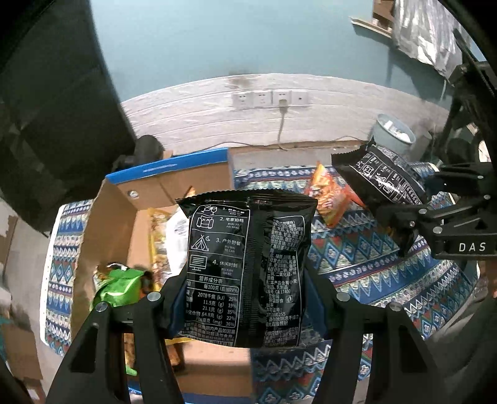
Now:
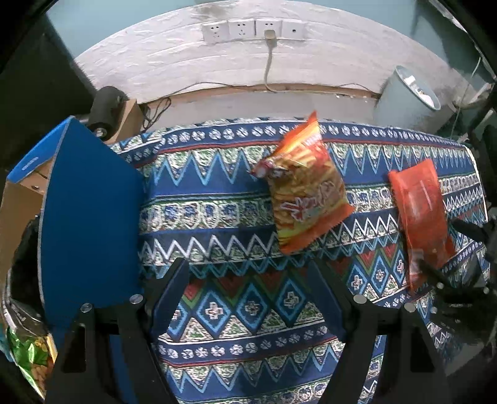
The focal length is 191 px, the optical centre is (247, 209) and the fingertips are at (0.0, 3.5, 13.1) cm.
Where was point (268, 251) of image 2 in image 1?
[324, 227]
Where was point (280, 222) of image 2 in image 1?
[323, 214]
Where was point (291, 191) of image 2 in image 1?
[324, 197]
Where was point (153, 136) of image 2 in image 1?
[240, 172]
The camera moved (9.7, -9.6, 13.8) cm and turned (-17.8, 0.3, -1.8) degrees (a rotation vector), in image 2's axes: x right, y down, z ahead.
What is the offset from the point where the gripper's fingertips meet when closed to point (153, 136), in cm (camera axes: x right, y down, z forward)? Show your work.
In image 1: (240, 172)
Lens distortion: too large to triangulate
Estimated depth ≈ 18.9 cm
Right of the camera ≈ -10.8 cm
Down from the camera ≈ -8.4 cm
From the fingertips = (right, down, depth) − fingertips = (-10.8, -8.4, 18.9) − (0.0, 3.5, 13.1) = (-10.8, -11.9, 5.8) cm
Between the fingers? no
